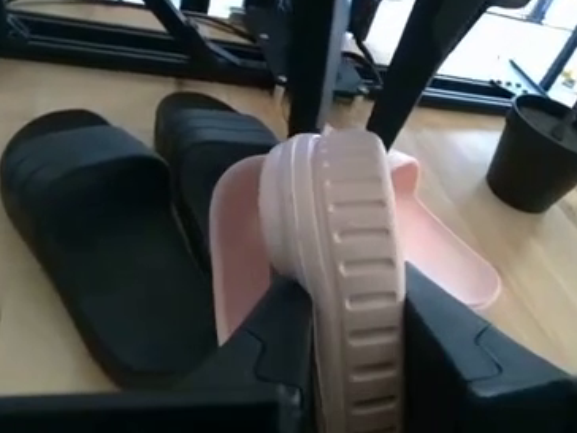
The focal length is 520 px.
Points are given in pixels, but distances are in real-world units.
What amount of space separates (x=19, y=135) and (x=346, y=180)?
38.2 cm

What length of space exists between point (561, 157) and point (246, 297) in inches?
18.91

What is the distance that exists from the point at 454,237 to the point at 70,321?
1.061 feet

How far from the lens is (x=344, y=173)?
94 mm

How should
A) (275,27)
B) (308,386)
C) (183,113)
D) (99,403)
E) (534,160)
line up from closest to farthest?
(99,403) < (308,386) < (183,113) < (534,160) < (275,27)

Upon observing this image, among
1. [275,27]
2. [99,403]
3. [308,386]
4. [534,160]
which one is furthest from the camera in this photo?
[275,27]

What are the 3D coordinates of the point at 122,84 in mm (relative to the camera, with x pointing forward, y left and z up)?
(536, 173, 138)

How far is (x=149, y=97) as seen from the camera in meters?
0.53

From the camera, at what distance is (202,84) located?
57.6cm

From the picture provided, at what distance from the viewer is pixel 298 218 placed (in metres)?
0.09

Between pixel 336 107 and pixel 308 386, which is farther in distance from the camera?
pixel 336 107

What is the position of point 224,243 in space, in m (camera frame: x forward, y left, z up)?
(0.145, 0.018, -0.007)

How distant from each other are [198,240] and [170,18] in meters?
0.27

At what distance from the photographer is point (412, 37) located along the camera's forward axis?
0.497 feet

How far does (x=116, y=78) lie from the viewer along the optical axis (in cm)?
54.3

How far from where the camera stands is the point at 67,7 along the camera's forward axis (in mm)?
598

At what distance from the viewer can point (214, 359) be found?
0.07 m

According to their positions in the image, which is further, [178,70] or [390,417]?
[178,70]

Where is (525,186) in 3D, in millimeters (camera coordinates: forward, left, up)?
(556, -259, 33)

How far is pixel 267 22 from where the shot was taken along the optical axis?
2.221ft

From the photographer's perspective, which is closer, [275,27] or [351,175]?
[351,175]

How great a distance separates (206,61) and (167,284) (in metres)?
0.31

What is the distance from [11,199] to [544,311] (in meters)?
0.45
